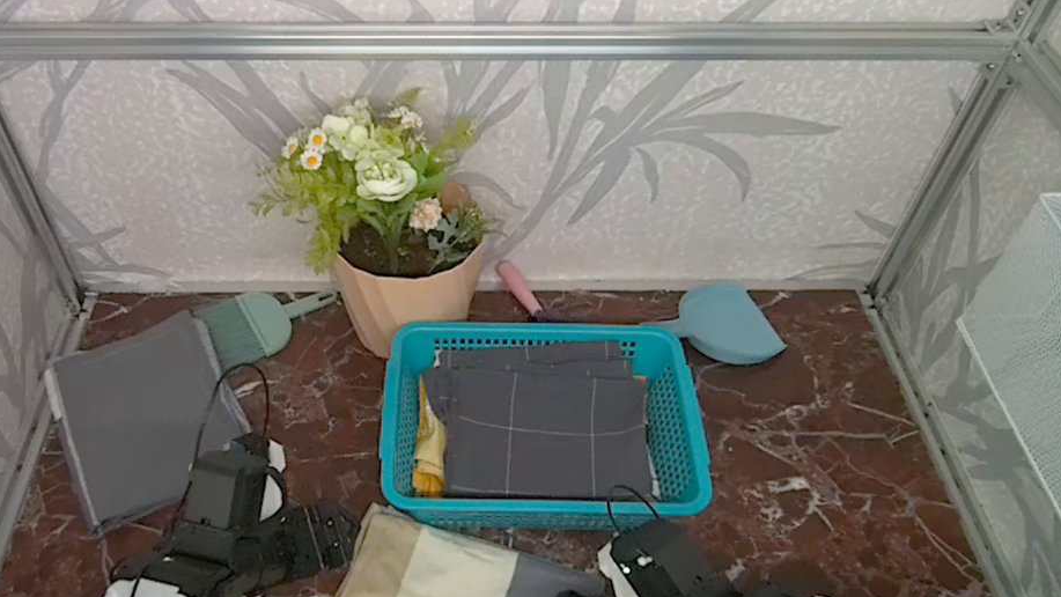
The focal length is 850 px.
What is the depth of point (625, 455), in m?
0.999
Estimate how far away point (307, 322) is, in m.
1.199
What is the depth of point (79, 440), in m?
1.048
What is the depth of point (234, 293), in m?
1.232
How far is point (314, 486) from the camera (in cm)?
103.3
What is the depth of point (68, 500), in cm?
102.0
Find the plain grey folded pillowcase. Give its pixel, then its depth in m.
(156, 389), 1.103 m
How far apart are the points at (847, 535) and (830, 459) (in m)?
0.105
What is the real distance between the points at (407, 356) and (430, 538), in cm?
22.4
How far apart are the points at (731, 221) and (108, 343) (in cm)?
88.9
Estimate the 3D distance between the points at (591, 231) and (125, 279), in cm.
68.8
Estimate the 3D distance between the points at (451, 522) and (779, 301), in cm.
60.7
